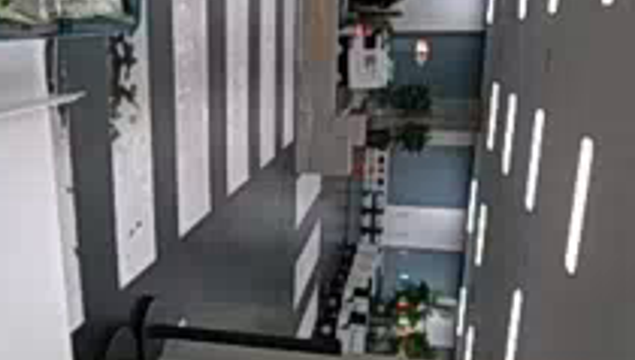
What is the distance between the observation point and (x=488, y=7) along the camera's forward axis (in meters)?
14.526

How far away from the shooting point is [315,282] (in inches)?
358.24

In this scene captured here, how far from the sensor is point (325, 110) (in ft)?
24.415

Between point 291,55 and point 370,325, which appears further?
point 370,325

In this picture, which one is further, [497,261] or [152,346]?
[497,261]

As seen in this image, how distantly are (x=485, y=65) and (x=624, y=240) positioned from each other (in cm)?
998.4

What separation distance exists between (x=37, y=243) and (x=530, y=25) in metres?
9.968

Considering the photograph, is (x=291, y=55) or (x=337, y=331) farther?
(x=337, y=331)

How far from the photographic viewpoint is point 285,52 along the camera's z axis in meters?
5.956

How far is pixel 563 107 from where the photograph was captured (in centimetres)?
745.0

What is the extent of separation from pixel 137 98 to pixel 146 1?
0.421 m

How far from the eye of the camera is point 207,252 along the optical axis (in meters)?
3.857

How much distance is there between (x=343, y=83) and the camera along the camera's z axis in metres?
9.511

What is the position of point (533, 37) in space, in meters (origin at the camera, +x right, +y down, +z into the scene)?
(2.814, -1.873, 9.417)

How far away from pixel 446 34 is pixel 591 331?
999.4cm

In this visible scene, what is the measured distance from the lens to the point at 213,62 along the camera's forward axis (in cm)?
379.9

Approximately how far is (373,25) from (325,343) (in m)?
7.391

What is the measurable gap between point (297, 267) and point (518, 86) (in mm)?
4922

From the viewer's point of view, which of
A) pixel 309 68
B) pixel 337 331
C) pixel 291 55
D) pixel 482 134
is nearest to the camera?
pixel 291 55

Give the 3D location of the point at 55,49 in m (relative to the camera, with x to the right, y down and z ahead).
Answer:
(-0.841, -0.421, 2.039)

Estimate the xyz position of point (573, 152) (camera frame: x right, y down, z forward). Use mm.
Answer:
(2450, -248, 6889)

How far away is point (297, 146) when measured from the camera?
22.528 feet

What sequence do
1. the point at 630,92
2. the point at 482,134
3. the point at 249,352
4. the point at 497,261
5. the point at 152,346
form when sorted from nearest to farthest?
the point at 152,346, the point at 249,352, the point at 630,92, the point at 497,261, the point at 482,134
